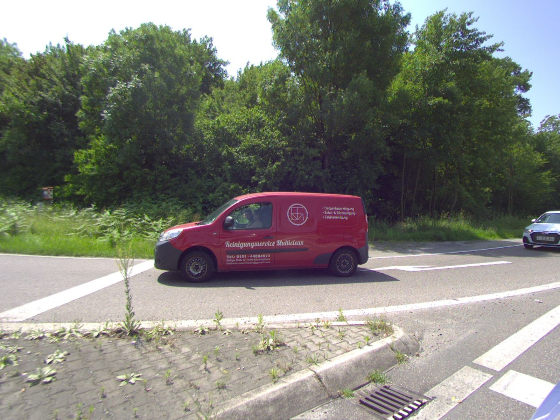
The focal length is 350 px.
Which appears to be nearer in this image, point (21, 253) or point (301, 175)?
point (21, 253)

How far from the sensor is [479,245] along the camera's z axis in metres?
13.1

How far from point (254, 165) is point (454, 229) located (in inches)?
390

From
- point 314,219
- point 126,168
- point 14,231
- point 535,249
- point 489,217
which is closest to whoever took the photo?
point 314,219

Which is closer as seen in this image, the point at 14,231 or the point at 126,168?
the point at 14,231

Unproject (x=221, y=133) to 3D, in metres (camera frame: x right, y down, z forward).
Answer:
(-2.96, -3.74, 17.86)

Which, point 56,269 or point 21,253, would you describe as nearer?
point 56,269

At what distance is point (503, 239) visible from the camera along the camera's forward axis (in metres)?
15.7

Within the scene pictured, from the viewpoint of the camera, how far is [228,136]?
17.7 metres

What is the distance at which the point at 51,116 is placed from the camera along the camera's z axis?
75.6 feet

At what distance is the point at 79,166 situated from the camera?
17820mm

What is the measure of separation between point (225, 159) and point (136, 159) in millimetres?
3857

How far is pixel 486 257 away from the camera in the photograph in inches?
399

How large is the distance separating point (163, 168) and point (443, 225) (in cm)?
1445

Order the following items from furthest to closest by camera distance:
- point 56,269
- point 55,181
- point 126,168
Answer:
point 55,181, point 126,168, point 56,269

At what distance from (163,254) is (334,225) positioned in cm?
348

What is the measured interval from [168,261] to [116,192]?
1084 cm

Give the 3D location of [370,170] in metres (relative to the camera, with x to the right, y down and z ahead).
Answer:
(4.72, -1.96, 17.91)

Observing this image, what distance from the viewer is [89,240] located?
10621 millimetres

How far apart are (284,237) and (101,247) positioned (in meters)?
6.35

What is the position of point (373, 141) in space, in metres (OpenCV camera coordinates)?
(4.57, -3.22, 16.66)

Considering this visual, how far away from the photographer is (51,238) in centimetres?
1138

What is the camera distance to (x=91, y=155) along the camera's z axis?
17.7m
